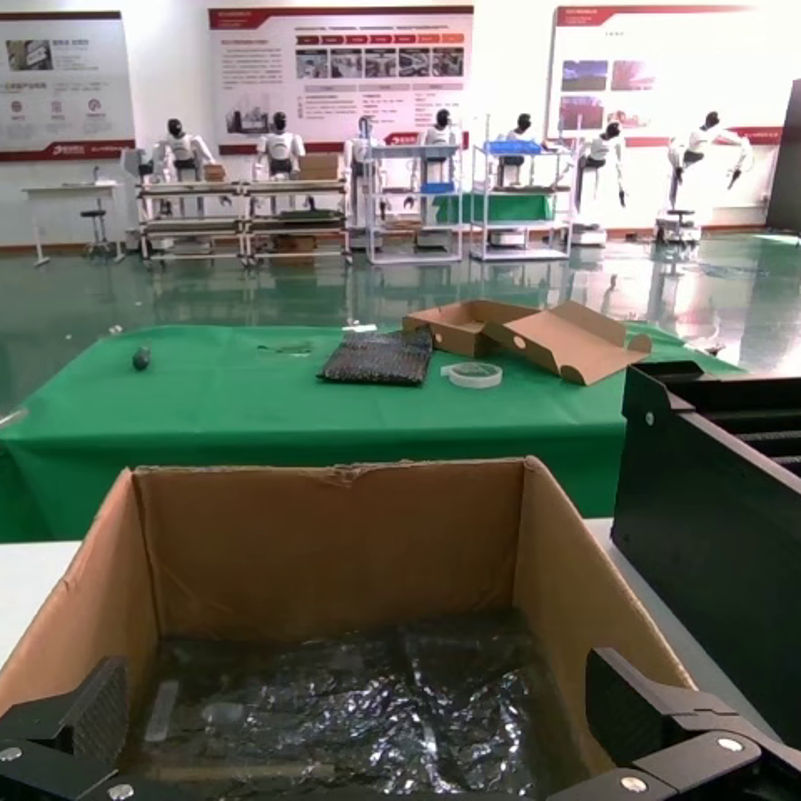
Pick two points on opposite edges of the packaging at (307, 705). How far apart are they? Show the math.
Real span ≈ 22.3 cm
Opposite edges: (151, 705), (558, 705)
Span in pixels = 558 - 151 = 407 px
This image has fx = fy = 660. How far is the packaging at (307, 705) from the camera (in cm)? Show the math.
Depth = focal length × real span / span in pixels = 660 × 22.3 / 407 = 36.2 cm
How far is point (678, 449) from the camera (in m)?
0.47
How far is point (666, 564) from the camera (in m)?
0.49
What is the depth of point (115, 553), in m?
0.35
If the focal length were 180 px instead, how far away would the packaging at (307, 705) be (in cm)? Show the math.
Depth = focal length × real span / span in pixels = 180 × 22.3 / 407 = 9.9 cm
